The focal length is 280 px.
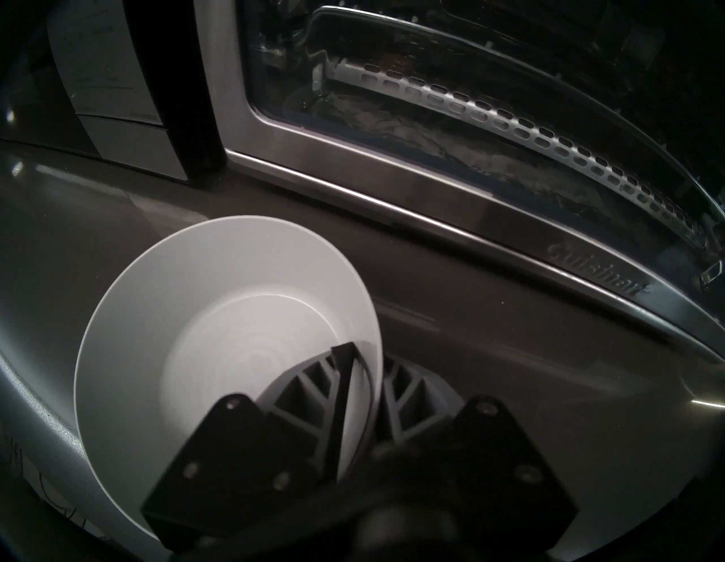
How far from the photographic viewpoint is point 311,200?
186mm

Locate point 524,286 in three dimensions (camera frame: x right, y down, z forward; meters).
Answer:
(0.111, 0.008, 0.178)

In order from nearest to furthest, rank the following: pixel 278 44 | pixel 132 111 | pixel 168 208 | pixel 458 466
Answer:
pixel 458 466 → pixel 278 44 → pixel 132 111 → pixel 168 208

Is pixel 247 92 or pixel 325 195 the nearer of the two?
pixel 247 92

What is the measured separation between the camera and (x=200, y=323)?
132 millimetres

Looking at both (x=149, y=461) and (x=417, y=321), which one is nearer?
(x=149, y=461)

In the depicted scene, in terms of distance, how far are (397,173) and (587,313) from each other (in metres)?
0.175

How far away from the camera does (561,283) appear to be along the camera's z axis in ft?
0.422

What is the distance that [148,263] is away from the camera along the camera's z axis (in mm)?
109

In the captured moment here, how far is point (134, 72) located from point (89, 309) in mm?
130

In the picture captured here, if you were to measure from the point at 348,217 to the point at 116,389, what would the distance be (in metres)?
0.154

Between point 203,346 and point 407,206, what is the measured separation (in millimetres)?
118

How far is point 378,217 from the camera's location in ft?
0.454

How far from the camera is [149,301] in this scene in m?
0.113

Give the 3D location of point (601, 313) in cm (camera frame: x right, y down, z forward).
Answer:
(17.8, 2.9, 17.8)

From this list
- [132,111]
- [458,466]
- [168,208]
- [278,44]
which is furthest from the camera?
[168,208]

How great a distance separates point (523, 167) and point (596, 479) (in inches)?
7.88

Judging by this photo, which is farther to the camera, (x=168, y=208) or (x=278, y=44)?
(x=168, y=208)

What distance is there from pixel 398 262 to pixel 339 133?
8.8cm

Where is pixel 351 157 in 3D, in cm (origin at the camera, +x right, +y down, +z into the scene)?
(-0.3, -4.8, 11.1)

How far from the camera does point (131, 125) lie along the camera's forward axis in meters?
0.129

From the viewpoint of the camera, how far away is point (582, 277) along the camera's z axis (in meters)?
0.118

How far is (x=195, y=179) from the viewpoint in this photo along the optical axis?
16.7cm
